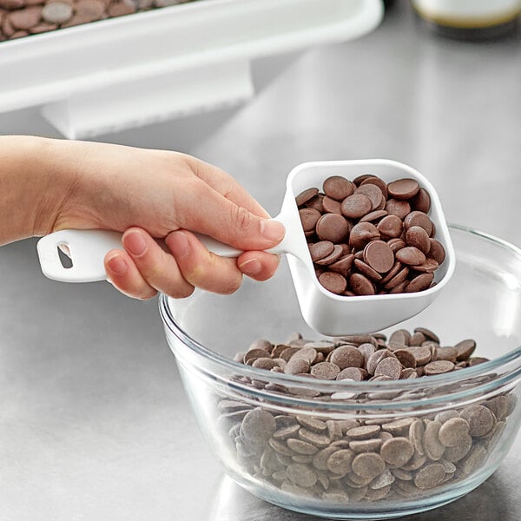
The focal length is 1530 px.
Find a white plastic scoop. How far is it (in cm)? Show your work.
Pixel: (294, 242)
Endpoints: (37, 246), (454, 256)
Span in the image = sqrt((454 - 37)**2 + (256 - 246)**2) = 417 px
True span ~ 19.0 cm
Distance from the camera = focal length * true span / span in the image = 1530 * 19.0 / 417 = 69.7 cm
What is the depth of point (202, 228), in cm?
68.8
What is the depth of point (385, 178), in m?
0.747
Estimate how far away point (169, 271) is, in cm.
68.3
